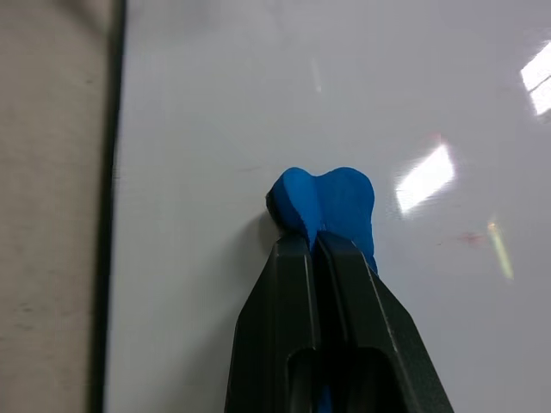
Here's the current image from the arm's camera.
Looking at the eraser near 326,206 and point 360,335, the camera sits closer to point 360,335.
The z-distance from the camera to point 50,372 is 100 mm.
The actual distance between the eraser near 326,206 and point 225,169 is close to 42 mm.
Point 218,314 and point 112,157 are 81 mm apart.
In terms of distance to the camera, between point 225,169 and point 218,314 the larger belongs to point 225,169.
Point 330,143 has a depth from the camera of 133 mm.
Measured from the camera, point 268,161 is 127 mm away.
